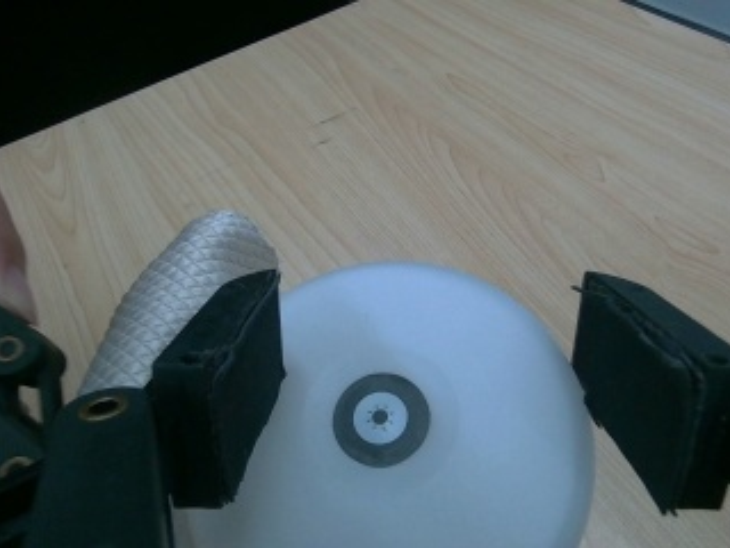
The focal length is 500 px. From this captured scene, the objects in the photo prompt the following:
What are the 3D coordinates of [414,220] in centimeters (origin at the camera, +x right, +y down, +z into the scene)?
(2.9, -3.2, 29.1)

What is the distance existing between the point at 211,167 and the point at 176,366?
1.002 ft

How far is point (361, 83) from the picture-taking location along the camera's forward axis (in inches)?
15.28

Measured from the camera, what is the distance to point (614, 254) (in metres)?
0.256

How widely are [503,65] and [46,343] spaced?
1.219 ft

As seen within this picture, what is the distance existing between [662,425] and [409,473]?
0.048 metres

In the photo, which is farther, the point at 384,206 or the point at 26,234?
the point at 26,234

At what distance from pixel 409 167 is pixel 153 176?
17.8 centimetres

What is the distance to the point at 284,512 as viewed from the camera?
0.092 m

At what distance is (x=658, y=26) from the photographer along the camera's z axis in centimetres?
38.5

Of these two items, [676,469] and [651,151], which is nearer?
[676,469]

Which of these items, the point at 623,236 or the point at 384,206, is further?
the point at 384,206

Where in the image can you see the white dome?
(475, 343)

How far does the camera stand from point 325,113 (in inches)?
14.58

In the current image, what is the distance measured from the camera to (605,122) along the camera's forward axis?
0.323 meters

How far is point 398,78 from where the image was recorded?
1.267ft

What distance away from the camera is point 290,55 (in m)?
0.428

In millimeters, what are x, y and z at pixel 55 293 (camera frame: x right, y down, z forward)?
(-179, 11, 294)
